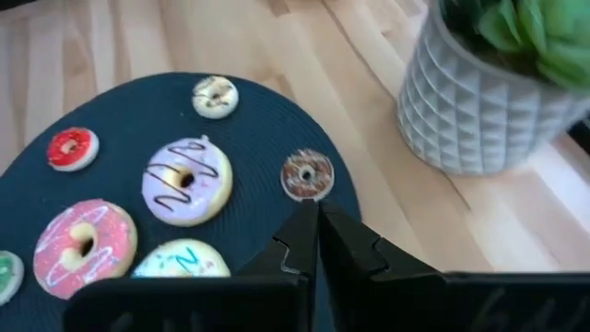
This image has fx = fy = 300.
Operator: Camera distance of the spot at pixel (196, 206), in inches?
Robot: 10.1 in
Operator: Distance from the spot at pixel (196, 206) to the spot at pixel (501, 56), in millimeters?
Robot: 243 mm
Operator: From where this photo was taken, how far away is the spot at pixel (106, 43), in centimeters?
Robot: 40.1 cm
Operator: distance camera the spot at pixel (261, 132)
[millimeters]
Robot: 315 mm
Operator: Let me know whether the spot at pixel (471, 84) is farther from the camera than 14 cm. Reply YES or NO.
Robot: YES
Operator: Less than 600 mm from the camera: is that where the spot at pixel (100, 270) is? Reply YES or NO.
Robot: YES
